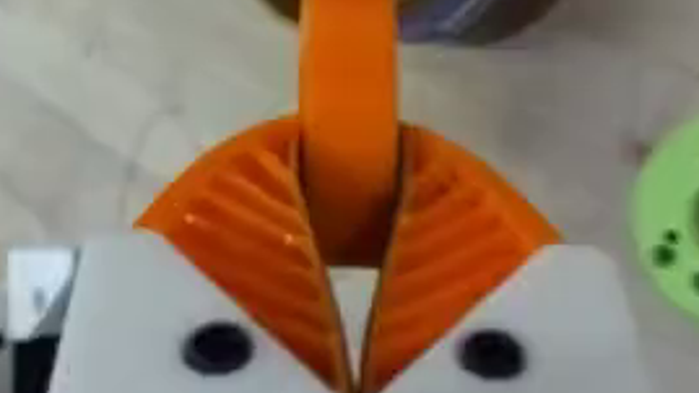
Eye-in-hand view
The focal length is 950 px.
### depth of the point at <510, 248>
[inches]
6.1

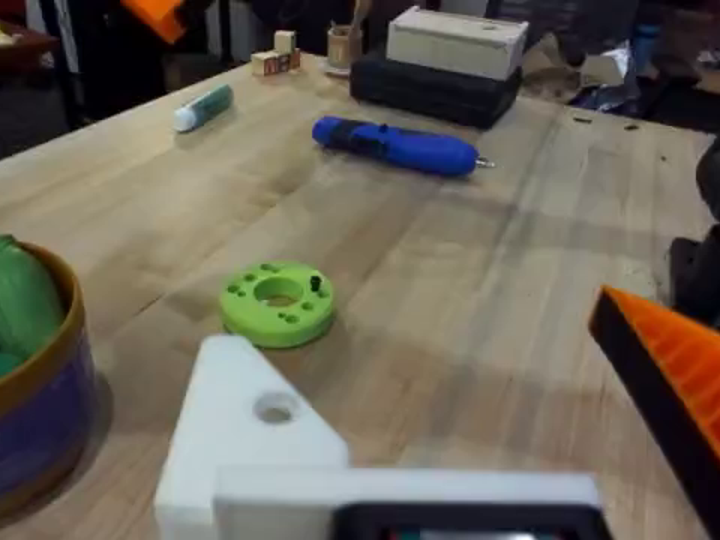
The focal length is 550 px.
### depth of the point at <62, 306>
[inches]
12.1

